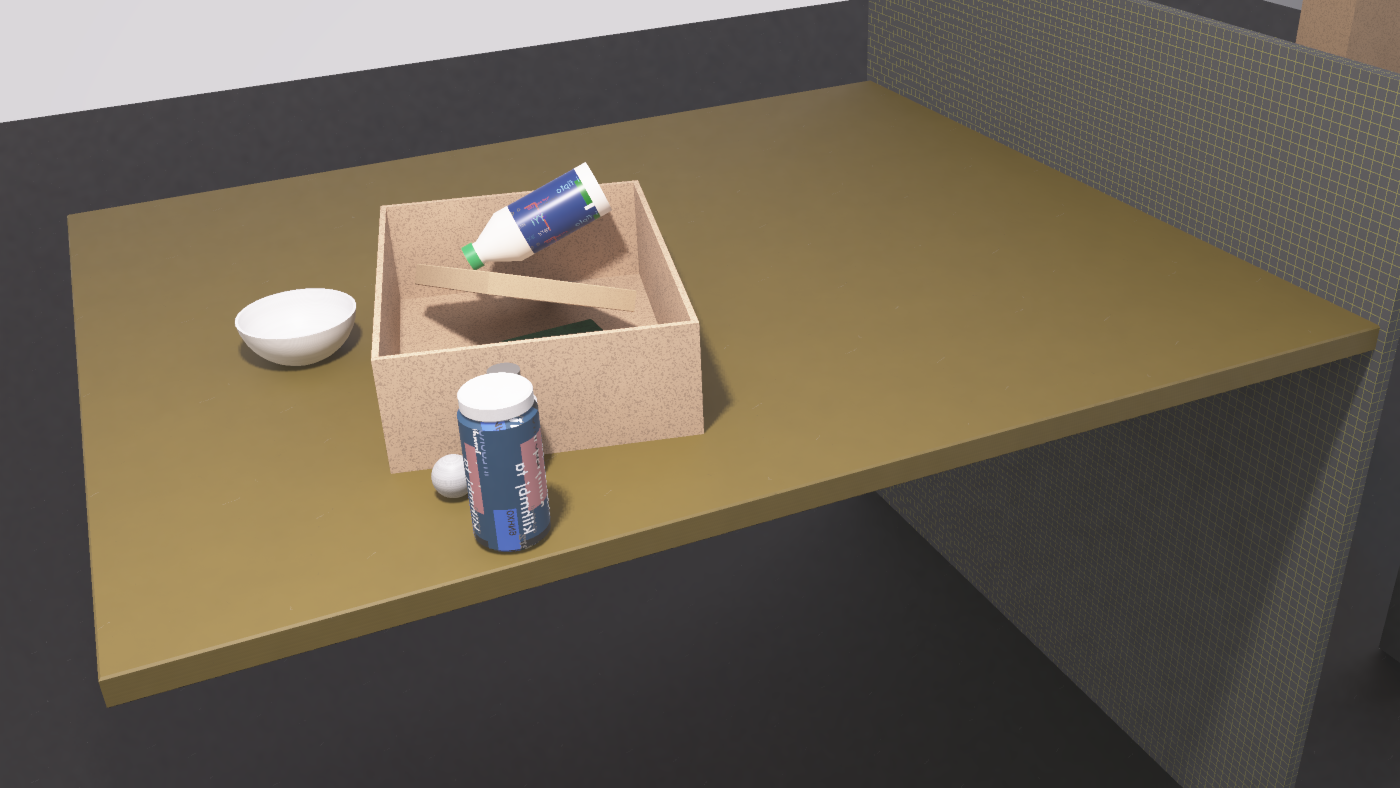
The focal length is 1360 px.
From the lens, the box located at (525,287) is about 137 centimeters away.
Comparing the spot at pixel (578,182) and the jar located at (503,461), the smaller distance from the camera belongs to the jar located at (503,461).
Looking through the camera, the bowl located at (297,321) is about 154 centimeters away.
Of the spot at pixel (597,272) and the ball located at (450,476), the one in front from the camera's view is the ball located at (450,476).
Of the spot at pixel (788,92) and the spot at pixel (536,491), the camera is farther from the spot at pixel (788,92).
